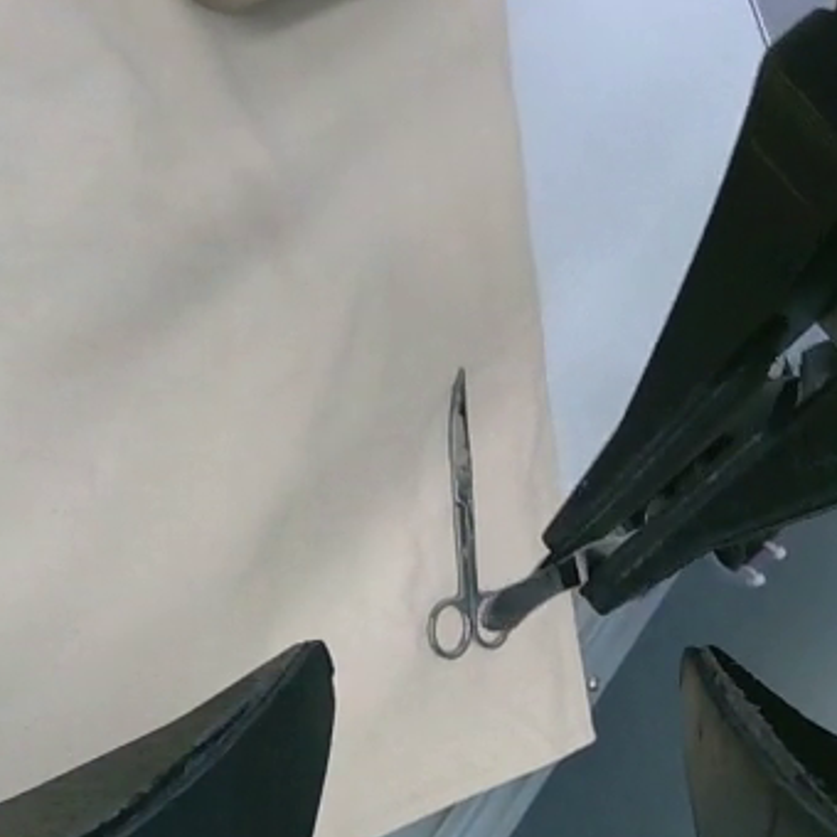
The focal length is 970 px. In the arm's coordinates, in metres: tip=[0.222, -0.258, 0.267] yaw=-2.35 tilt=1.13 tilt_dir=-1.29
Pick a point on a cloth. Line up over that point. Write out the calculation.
Cloth: at (134, 269)
Going straight down, the gripper lands at: (9, 606)
Offset right in the image ≈ 0.039 m
Offset up in the image ≈ 0.121 m
Image right, in the arm's axes = (cos(yaw), sin(yaw)) = (cos(-2.35), sin(-2.35)) = (-0.703, -0.711)
Image up, in the arm's axes = (-sin(yaw), cos(yaw)) = (0.711, -0.703)
Move = offset right * image right + offset up * image up = 0.039 * (-0.703, -0.711) + 0.121 * (0.711, -0.703) = (0.059, -0.113) m
New position = tip + move = (0.222, -0.258) + (0.059, -0.113) = (0.281, -0.371) m
Distance to move = sqrt(0.059^2 + (-0.113)^2) = 0.127 m
Lined up before moving (within 0.02 m)? 0.127 >= 0.02, so no
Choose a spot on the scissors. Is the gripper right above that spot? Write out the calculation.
Scissors: at (466, 601)
Going straight down, the gripper lands at: (9, 606)
Offset right in the image ≈ 0.203 m
Offset up in the image ≈ -0.002 m
Image right, in the arm's axes = (cos(yaw), sin(yaw)) = (cos(-2.35), sin(-2.35)) = (-0.703, -0.711)
Image up, in the arm's axes = (-sin(yaw), cos(yaw)) = (0.711, -0.703)
Move = offset right * image right + offset up * image up = 0.203 * (-0.703, -0.711) + (-0.002) * (0.711, -0.703) = (-0.144, -0.143) m
New position = tip + move = (0.222, -0.258) + (-0.144, -0.143) = (0.078, -0.401) m
Distance to move = sqrt((-0.144)^2 + (-0.143)^2) = 0.203 m
Lined up (within 0.02 m)? 0.203 >= 0.02, so no
